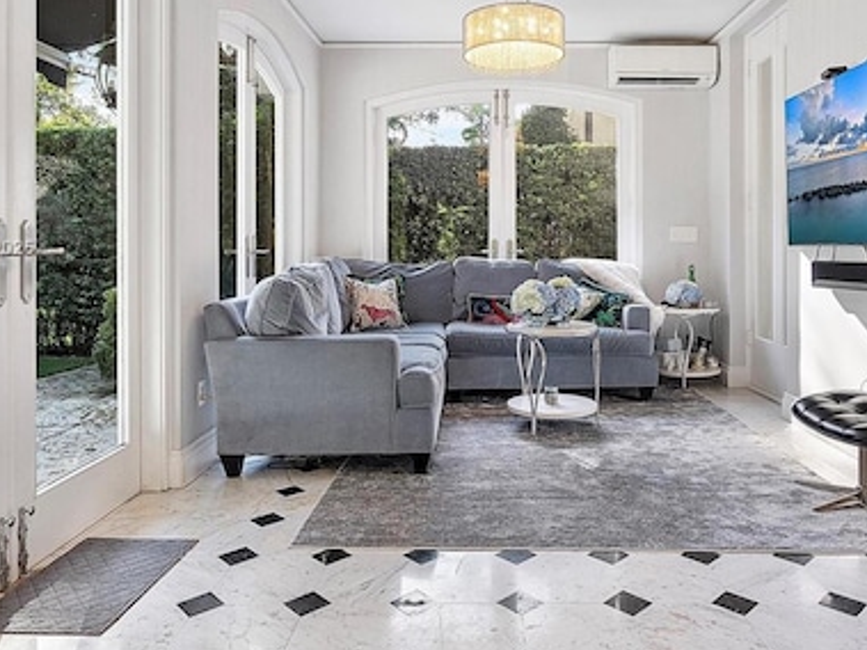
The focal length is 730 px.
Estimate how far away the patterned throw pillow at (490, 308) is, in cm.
536.3
